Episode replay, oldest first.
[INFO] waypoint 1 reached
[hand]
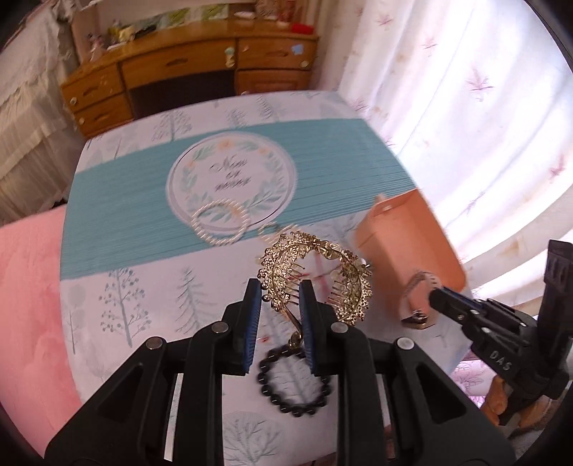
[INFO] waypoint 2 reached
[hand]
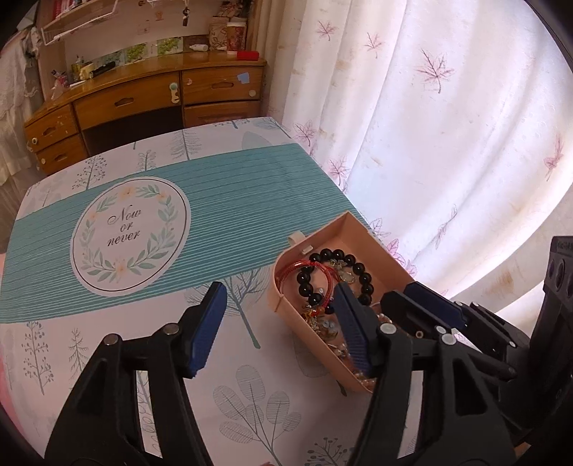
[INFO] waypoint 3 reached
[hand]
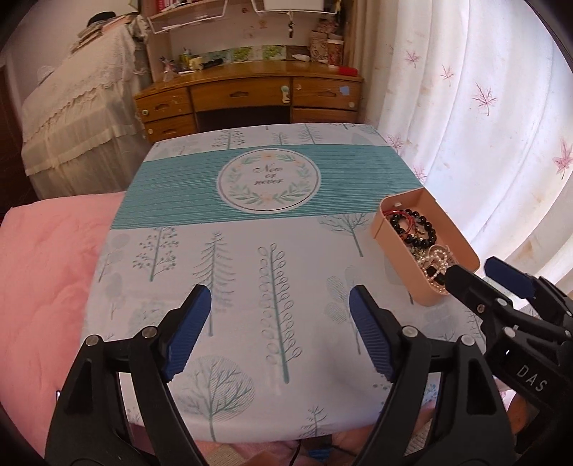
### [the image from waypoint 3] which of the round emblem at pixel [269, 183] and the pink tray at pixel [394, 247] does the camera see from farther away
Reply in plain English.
The round emblem lies farther out.

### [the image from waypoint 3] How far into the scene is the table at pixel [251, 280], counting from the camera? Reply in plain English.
0.288 m, roughly.

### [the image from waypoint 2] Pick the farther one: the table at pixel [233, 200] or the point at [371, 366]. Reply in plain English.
Probably the table at pixel [233, 200].

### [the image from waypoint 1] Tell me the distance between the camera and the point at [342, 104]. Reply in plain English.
The camera is 0.481 m from the point at [342, 104].

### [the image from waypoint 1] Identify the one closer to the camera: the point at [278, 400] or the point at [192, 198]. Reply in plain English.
Should be the point at [278, 400].

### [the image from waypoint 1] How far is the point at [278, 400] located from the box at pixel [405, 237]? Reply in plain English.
Around 0.295 m.

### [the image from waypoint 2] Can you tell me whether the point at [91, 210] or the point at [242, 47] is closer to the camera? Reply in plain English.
The point at [91, 210] is closer.

